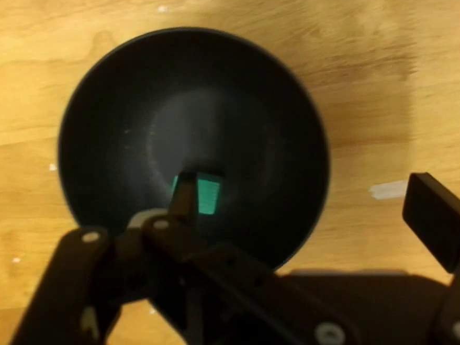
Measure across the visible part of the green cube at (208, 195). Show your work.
Actual size ≈ 3.0 cm
Edges: (208, 174), (208, 214)
Apparent size = 214 − 174 = 40 px
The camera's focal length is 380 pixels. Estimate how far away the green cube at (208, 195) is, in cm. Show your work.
Depth = focal length × actual size ÷ apparent size = 380 × 3.0 ÷ 40 = 28.5 cm
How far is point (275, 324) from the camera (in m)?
0.071
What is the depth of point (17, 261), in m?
0.342
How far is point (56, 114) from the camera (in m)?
0.304
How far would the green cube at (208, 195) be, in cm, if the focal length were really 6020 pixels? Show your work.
Depth = focal length × actual size ÷ apparent size = 6020 × 3.0 ÷ 40 = 451.5 cm
